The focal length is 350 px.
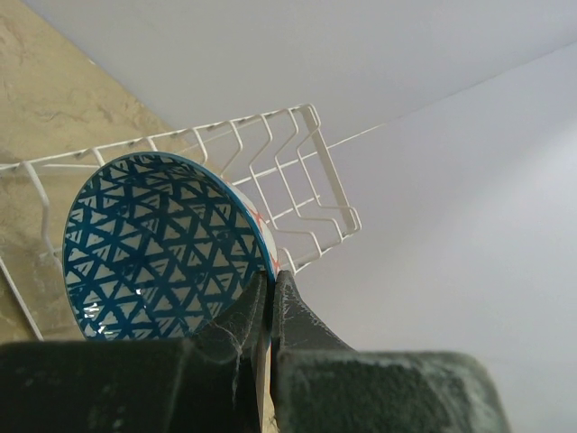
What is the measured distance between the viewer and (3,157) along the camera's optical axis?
23.2 cm

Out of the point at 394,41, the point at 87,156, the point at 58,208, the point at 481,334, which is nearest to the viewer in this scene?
the point at 58,208

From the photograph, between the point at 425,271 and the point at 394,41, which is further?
the point at 425,271

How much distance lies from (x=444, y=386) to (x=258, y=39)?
498 mm

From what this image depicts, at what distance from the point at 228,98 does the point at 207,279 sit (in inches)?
16.91

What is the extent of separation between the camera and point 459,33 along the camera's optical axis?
1.876 ft

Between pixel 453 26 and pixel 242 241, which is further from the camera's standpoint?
pixel 453 26

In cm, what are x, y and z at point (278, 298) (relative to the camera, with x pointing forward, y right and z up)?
(10.8, -0.5, -2.4)

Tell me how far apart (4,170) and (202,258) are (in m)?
0.162

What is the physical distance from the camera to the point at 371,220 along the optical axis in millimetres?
740

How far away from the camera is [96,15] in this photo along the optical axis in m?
0.358

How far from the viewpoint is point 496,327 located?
64.4 cm

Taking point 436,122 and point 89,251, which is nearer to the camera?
point 89,251

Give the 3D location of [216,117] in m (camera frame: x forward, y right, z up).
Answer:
(0.576, -0.125, 0.167)

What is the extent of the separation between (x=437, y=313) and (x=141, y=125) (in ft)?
1.983

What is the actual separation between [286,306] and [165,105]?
486 millimetres

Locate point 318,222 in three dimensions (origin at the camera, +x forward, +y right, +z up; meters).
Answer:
(0.767, 0.056, -0.006)

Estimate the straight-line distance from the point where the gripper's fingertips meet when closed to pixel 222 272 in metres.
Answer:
0.038

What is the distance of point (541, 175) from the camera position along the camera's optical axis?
2.243 ft

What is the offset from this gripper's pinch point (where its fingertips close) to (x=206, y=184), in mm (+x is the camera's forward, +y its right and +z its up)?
(16, -32, 41)

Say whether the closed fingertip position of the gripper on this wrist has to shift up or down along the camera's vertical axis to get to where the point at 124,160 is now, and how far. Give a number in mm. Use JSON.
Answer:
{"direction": "up", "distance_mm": 51}

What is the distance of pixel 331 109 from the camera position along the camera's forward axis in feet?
2.177

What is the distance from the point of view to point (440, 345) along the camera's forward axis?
2.162ft

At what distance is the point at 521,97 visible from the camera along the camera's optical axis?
72.6 cm

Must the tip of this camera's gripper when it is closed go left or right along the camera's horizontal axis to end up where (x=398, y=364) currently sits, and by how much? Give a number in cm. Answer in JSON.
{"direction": "right", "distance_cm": 1.8}

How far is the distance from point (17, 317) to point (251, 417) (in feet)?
0.666

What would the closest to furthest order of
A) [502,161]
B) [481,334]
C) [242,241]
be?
[242,241] < [481,334] < [502,161]
